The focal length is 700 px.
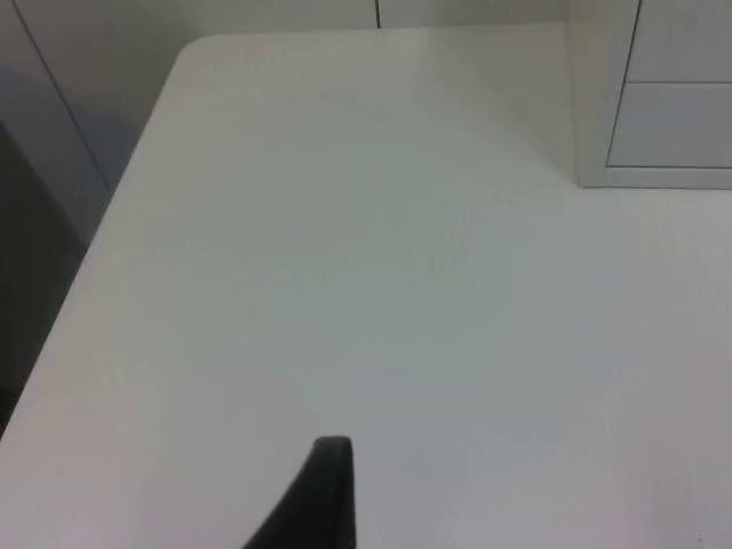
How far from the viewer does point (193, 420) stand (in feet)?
1.473

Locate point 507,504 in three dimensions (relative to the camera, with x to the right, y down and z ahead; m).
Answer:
(0.077, 0.123, 0.397)

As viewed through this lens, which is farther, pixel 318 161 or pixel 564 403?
pixel 318 161

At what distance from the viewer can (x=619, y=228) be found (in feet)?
1.751

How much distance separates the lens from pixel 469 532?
0.387 m

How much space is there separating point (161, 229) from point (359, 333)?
20.2 cm

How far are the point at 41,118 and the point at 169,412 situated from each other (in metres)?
0.602

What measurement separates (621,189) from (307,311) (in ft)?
0.886

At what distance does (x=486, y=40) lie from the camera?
72.5 centimetres

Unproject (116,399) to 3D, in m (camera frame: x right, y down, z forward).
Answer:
(-0.167, 0.074, 0.464)

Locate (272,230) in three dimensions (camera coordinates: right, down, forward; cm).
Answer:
(-7.9, -4.6, 56.4)

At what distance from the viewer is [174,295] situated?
524 mm

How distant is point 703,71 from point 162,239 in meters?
0.417

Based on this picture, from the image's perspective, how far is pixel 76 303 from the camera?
526 millimetres

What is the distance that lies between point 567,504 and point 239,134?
17.18 inches

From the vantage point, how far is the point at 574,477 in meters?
0.405

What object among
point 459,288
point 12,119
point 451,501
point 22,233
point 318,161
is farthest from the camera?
point 22,233

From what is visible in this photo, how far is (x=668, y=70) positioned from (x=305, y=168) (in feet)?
0.964

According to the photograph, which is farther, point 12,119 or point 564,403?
point 12,119

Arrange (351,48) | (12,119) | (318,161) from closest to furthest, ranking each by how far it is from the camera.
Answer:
(318,161) < (351,48) < (12,119)

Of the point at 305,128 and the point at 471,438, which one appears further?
the point at 305,128

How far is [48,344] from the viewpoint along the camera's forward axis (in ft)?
1.646

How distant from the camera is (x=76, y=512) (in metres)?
0.412
